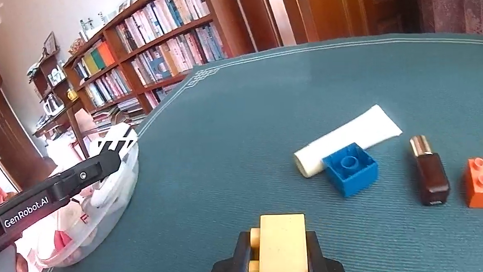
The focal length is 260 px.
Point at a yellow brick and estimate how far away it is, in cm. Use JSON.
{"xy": [282, 248], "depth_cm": 10.0}
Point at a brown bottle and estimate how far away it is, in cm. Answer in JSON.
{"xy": [430, 175], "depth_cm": 15.9}
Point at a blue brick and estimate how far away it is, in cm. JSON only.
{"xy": [350, 173], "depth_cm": 18.6}
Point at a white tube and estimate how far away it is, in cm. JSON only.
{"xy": [346, 142], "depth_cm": 21.1}
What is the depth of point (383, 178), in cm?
19.4
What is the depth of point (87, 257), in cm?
23.2
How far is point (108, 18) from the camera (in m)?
1.273
